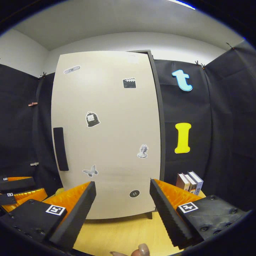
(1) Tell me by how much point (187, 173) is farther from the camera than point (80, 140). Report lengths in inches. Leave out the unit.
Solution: 9.6
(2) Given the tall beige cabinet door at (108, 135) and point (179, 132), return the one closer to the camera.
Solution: tall beige cabinet door at (108, 135)
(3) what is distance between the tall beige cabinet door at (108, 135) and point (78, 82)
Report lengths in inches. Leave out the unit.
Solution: 9.3
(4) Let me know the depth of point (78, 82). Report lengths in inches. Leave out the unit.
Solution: 13.5
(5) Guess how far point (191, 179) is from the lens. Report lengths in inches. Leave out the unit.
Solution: 19.9
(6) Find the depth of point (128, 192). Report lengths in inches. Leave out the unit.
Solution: 14.6
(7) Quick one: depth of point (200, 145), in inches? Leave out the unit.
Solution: 35.4
